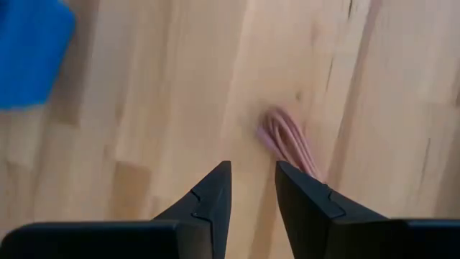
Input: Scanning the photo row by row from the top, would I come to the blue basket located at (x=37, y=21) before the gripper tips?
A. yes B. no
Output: A
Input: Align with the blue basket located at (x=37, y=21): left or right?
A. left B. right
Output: A
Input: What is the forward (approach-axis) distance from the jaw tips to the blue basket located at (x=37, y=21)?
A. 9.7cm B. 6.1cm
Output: A
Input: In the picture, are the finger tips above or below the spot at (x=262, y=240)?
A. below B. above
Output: B
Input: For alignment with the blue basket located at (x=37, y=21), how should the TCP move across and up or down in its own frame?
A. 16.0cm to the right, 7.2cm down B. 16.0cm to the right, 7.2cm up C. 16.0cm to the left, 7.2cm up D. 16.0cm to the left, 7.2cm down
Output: C
